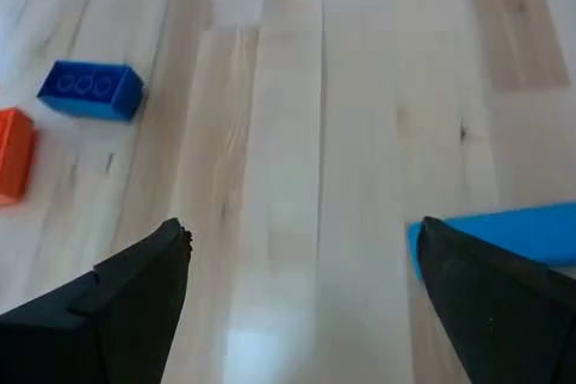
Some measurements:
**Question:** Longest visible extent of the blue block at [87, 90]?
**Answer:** approx. 0.070 m

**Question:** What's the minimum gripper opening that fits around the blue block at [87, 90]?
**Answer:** approx. 0.036 m

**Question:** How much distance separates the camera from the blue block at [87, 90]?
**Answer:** approx. 0.255 m

